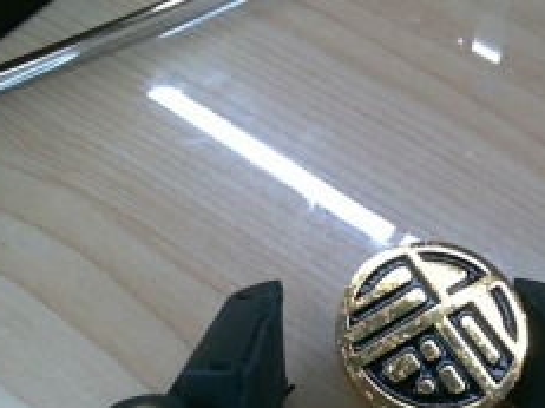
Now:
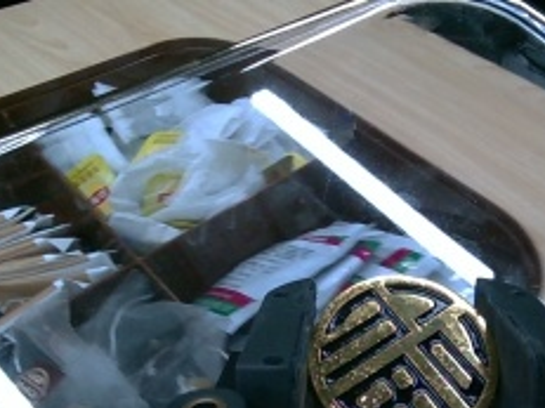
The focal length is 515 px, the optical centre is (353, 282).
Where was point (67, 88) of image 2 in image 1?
out of view
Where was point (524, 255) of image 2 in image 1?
out of view
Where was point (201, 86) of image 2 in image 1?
out of view
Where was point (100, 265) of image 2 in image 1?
out of view
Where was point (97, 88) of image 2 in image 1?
out of view
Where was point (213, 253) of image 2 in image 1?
out of view
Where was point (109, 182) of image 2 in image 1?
out of view
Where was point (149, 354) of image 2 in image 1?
out of view
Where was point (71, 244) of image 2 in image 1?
out of view
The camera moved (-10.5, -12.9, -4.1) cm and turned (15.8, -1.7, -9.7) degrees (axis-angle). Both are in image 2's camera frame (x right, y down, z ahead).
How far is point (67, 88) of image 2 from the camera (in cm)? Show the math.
In image 1: out of view, so can't triangulate
Estimated depth ≈ 26.5 cm
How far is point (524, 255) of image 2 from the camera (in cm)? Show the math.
In image 1: out of view, so can't triangulate
Estimated depth ≈ 21.1 cm
